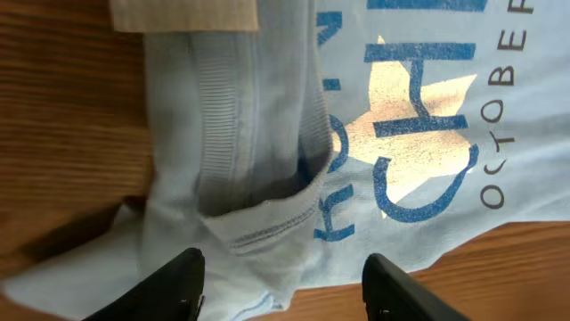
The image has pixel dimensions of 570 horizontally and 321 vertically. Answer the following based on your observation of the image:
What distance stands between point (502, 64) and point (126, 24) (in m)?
0.168

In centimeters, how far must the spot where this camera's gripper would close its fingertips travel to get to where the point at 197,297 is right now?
2.9

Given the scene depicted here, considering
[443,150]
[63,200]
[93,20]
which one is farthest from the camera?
[443,150]

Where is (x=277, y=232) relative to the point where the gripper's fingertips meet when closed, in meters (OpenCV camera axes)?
(-0.003, -0.004, 0.028)

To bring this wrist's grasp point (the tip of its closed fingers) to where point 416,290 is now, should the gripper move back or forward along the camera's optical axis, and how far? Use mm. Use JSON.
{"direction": "back", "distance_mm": 28}

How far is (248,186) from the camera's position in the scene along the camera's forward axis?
0.125 metres

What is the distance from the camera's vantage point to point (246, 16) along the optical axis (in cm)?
10.2

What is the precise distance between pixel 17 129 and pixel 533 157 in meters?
0.255

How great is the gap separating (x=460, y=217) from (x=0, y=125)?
0.218 meters

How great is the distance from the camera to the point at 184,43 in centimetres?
10.4

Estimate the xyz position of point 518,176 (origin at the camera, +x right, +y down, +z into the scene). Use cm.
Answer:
(13.6, 0.9, 16.8)

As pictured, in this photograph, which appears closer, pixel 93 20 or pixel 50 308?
pixel 93 20

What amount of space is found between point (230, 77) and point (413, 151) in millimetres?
95

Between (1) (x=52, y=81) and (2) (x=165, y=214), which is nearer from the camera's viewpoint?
(1) (x=52, y=81)

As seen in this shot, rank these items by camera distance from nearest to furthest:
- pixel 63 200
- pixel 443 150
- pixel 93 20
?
pixel 93 20 < pixel 63 200 < pixel 443 150

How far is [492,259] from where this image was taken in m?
0.210

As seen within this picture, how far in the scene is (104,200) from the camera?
130mm

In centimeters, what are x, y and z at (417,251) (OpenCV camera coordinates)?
(7.2, 5.0, 15.9)

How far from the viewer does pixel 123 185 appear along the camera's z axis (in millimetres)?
129

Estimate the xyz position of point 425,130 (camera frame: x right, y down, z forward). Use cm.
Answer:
(6.8, -1.5, 14.2)

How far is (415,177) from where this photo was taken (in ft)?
0.487

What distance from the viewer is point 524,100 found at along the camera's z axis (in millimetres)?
153

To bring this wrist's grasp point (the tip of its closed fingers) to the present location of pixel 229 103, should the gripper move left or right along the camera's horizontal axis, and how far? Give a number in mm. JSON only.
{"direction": "left", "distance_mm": 21}

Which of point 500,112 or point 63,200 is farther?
point 500,112

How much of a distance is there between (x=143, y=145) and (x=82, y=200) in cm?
3.9

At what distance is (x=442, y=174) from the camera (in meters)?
0.152

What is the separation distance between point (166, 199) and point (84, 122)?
0.145 feet
